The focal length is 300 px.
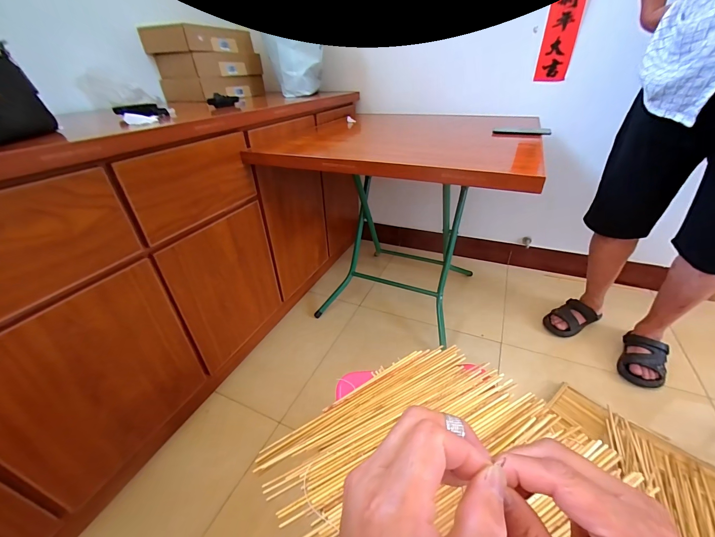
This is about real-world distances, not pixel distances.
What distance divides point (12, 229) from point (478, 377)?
0.79 meters

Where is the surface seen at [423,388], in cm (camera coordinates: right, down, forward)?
(10.4, 19.0, 47.5)

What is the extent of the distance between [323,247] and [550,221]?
42.19 inches

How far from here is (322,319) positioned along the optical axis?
126.4 centimetres

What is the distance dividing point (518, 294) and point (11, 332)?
1.54 meters

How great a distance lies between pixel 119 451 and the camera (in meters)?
0.72

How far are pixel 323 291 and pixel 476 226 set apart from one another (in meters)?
0.84

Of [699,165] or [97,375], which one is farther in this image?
[699,165]

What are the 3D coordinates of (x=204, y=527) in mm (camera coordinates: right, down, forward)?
(-359, 607, 709)

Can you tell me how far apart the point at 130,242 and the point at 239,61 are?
103.4 cm

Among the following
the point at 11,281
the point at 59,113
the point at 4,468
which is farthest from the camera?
the point at 59,113

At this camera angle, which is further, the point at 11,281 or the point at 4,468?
the point at 4,468

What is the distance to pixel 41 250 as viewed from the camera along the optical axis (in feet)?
1.74

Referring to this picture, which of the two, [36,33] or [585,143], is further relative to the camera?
[585,143]

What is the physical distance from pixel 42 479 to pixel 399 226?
4.986 feet

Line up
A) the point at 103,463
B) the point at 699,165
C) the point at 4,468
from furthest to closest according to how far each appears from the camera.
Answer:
the point at 699,165
the point at 103,463
the point at 4,468

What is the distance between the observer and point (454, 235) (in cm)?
112.6

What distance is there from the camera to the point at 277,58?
120.0 cm

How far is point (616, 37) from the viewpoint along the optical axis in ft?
3.33

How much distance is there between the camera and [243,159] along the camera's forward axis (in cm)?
89.6

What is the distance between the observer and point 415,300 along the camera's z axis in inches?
49.50

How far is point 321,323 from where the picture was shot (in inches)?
49.16

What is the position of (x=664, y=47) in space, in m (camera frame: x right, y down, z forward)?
(0.767, -0.550, 0.752)
